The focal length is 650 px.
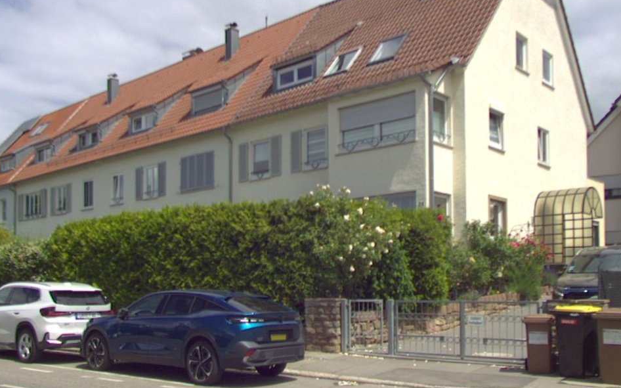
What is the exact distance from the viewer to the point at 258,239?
572 inches

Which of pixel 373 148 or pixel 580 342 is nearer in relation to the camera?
pixel 580 342

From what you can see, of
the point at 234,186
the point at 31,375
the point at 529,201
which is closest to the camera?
the point at 31,375

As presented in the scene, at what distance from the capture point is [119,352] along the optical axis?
11.2 metres

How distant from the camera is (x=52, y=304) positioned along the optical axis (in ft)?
41.5

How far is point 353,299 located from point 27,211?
98.8 ft

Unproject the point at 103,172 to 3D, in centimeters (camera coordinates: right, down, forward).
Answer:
(-1060, -105, 3330)

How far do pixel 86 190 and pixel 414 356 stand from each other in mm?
26415

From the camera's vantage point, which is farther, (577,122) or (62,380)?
(577,122)

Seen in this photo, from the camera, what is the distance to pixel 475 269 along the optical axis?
18.4 m

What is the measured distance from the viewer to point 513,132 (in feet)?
74.8

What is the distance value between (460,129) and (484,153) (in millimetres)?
1384

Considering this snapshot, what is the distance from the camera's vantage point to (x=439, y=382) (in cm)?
1010

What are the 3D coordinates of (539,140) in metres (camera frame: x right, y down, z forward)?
(8.38, -1.86, 24.79)

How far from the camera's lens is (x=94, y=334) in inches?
468

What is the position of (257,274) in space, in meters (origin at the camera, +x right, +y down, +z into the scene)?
(-1.17, 1.72, 14.36)

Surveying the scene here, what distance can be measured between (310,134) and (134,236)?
30.9 ft

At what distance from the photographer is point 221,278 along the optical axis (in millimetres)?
14983

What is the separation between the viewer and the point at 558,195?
23.3 m

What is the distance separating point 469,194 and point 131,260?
10.1m

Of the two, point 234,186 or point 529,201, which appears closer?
point 529,201

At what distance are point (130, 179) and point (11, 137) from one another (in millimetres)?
24021

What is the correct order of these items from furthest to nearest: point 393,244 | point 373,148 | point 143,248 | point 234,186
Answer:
1. point 234,186
2. point 373,148
3. point 143,248
4. point 393,244
